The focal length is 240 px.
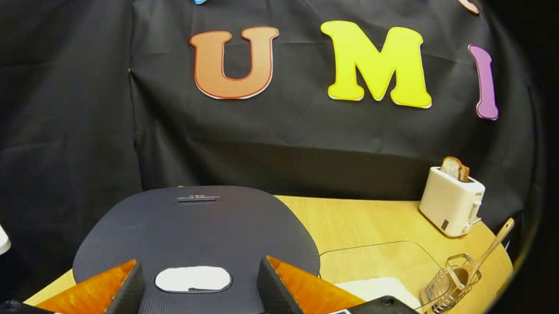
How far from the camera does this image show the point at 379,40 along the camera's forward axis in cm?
57.3

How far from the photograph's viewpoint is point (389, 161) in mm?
667

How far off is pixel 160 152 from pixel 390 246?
801mm

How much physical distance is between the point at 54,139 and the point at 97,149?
0.177 metres

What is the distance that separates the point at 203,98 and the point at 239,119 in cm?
14.8

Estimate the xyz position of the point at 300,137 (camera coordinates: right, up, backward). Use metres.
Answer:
(0.065, 0.066, -0.692)

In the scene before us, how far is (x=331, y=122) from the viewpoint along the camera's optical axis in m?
0.673

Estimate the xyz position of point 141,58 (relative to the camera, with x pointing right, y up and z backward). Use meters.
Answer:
(-0.487, 0.446, -0.705)

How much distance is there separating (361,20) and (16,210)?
132.5cm

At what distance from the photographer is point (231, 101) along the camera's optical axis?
70.6 cm

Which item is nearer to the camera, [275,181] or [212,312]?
[212,312]

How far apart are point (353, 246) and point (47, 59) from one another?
1.087m

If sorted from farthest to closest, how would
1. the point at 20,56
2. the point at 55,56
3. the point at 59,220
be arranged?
1. the point at 59,220
2. the point at 55,56
3. the point at 20,56

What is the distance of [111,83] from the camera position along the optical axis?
2.173 ft

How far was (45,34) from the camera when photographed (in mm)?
375

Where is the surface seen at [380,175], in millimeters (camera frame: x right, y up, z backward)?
(325, -59, -693)

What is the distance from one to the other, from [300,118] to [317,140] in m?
0.087

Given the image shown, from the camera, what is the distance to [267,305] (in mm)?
113

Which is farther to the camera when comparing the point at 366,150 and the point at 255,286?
the point at 366,150

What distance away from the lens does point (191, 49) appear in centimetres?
71.4

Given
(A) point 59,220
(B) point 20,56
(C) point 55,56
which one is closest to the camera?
(B) point 20,56

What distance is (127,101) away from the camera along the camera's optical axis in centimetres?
73.3
